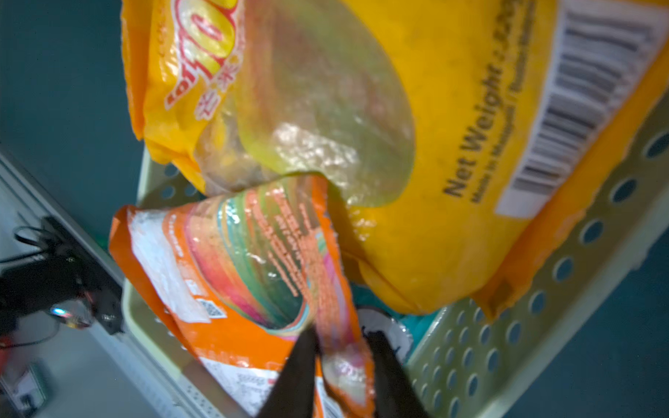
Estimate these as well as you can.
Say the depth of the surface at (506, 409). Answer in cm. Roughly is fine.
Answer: ~9 centimetres
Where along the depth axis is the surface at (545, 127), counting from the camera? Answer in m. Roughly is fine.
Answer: ~0.05 metres
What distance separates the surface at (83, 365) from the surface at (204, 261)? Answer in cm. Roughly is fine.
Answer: ~54 centimetres
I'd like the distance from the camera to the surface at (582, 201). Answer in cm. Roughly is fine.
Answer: ~6 centimetres
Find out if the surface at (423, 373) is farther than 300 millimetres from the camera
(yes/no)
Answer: No
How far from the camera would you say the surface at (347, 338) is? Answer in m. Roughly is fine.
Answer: ~0.07 metres
